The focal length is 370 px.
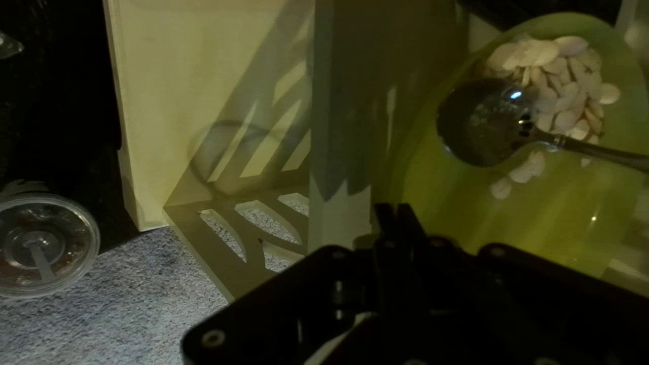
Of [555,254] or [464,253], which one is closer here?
[464,253]

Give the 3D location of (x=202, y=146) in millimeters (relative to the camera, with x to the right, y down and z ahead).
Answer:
(-151, -47, 448)

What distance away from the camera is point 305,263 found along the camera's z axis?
11.5 centimetres

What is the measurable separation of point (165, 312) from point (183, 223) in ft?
2.490

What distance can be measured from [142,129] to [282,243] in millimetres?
199

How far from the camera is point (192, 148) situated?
1.451ft

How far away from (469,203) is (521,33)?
89 millimetres

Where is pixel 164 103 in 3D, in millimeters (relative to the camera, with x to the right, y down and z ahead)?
(-179, -91, 410)

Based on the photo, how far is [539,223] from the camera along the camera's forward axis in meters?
0.230

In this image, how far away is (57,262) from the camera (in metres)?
0.328

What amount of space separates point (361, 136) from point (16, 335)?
1.035m

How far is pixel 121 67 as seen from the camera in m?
0.378

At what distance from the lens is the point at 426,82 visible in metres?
0.180

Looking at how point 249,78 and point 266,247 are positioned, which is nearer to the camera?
point 266,247

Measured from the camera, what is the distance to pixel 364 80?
0.509 ft

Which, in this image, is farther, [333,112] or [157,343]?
[157,343]

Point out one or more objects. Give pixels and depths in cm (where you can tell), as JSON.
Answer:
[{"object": "glossy yellow-green plate", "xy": [537, 223], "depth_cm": 22.9}, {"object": "spoon", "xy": [478, 129]}]

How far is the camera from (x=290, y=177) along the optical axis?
1.773 ft
